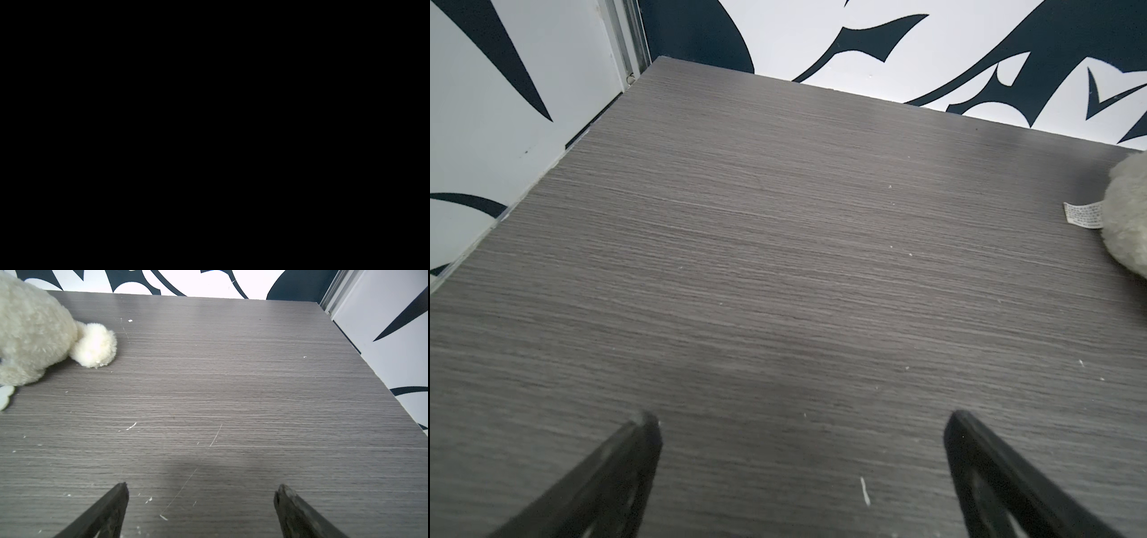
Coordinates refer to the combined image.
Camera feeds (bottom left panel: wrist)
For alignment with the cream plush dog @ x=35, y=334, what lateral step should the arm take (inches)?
Around 6.7 in to the left.
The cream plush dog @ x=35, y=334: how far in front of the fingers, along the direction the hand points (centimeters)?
9.7 cm.
